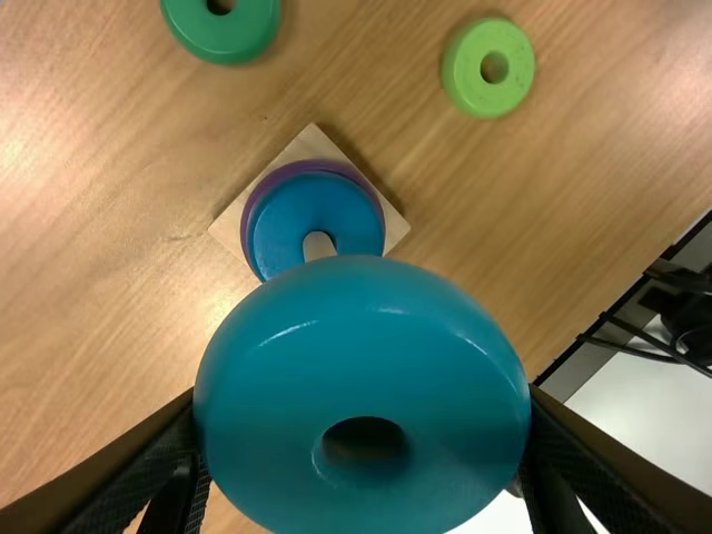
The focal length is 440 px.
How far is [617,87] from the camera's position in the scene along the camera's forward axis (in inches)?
10.86

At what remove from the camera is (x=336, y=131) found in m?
0.255

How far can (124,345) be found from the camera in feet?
0.881

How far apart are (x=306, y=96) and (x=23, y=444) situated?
281 millimetres

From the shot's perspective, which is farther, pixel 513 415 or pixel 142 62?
pixel 142 62

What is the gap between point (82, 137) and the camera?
0.233 meters

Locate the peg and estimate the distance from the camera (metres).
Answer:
(319,246), 0.198 metres

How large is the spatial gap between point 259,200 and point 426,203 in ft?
0.371

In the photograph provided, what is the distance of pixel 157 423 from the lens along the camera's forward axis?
7.2cm

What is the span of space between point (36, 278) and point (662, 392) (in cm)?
46.0

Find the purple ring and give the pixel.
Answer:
[247, 214]

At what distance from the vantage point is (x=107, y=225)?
24.7cm

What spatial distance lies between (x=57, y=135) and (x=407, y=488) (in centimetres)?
25.2

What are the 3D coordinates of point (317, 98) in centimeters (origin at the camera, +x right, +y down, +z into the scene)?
(-2.4, -9.5, 24.8)

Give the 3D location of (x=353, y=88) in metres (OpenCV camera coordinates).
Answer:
(-0.004, -0.102, 0.249)

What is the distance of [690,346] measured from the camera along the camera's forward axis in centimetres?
32.4

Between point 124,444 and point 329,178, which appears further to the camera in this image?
point 329,178

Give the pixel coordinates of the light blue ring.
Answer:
[362, 323]

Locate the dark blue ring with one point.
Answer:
(290, 228)

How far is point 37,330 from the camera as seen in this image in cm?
25.7

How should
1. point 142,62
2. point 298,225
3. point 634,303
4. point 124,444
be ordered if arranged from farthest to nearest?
point 634,303 > point 142,62 > point 298,225 > point 124,444
